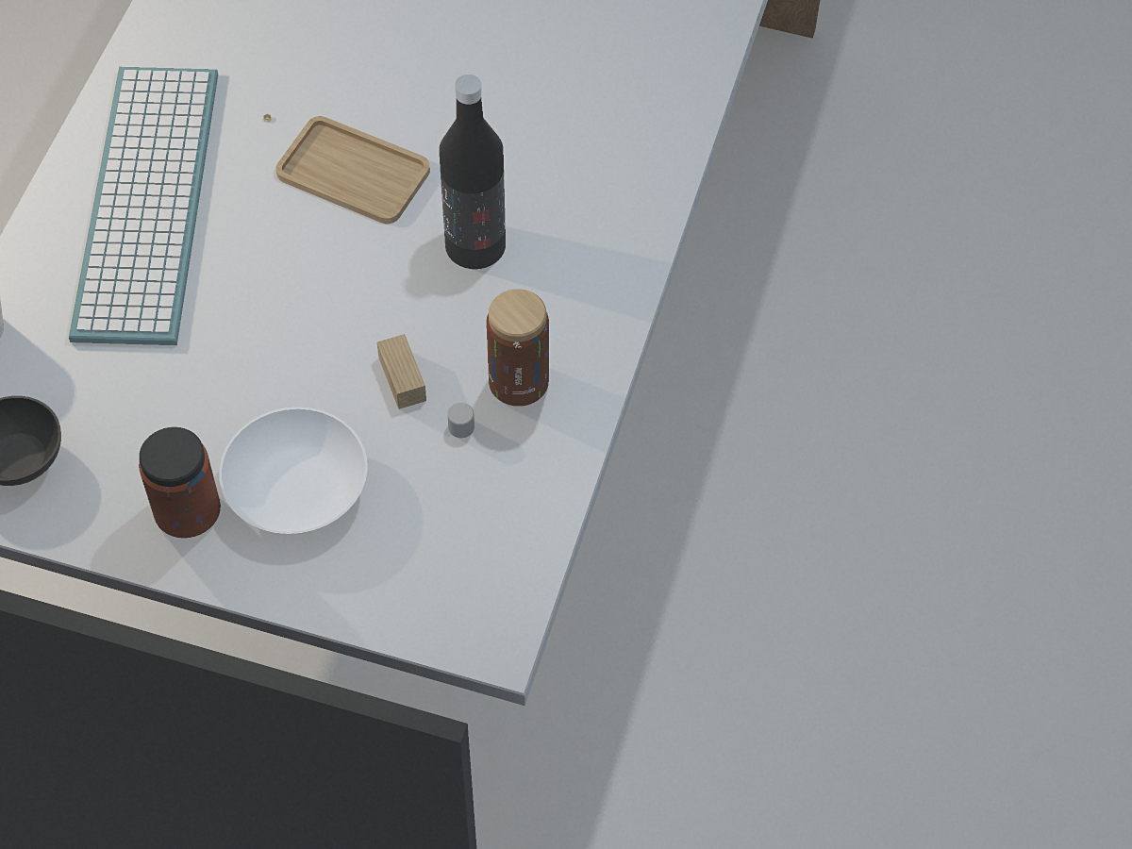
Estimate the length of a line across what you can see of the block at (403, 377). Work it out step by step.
True size: about 8.6 cm
Opposite edges: (389, 339), (414, 404)
Size in pixels = sqrt((414 - 389)^2 + (404 - 339)^2) = 70 px
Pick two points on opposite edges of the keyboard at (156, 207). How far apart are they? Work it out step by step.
True size: about 13.1 cm
Opposite edges: (95, 198), (196, 213)
Size in pixels = sqrt((196 - 95)^2 + (213 - 198)^2) = 102 px
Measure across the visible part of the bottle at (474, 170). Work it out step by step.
True size: about 7.3 cm
Opposite edges: (440, 172), (502, 170)
Size in pixels = sqrt((502 - 440)^2 + (172 - 170)^2) = 62 px
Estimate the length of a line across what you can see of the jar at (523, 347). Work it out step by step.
True size: about 7.0 cm
Opposite edges: (488, 347), (548, 347)
Size in pixels = 548 - 488 = 60 px
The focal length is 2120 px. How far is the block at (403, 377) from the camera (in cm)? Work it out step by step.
Distance from the camera = focal length * true size / size in pixels = 2120 * 8.6 / 70 = 260.5 cm
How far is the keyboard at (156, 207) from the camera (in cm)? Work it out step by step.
Distance from the camera = focal length * true size / size in pixels = 2120 * 13.1 / 102 = 272.3 cm
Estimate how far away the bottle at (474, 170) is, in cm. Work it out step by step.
Distance from the camera = focal length * true size / size in pixels = 2120 * 7.3 / 62 = 249.6 cm
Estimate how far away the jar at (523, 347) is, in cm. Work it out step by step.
Distance from the camera = focal length * true size / size in pixels = 2120 * 7.0 / 60 = 247.3 cm
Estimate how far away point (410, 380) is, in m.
2.505
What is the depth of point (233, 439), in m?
2.455
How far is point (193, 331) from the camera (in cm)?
258.0
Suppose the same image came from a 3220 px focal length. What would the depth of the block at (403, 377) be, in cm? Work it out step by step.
Distance from the camera = focal length * true size / size in pixels = 3220 * 8.6 / 70 = 395.6 cm
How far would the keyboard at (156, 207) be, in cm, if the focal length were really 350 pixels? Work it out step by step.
Distance from the camera = focal length * true size / size in pixels = 350 * 13.1 / 102 = 45.0 cm
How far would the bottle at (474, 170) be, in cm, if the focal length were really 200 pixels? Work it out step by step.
Distance from the camera = focal length * true size / size in pixels = 200 * 7.3 / 62 = 23.5 cm
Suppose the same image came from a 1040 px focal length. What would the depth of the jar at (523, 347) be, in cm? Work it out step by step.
Distance from the camera = focal length * true size / size in pixels = 1040 * 7.0 / 60 = 121.3 cm
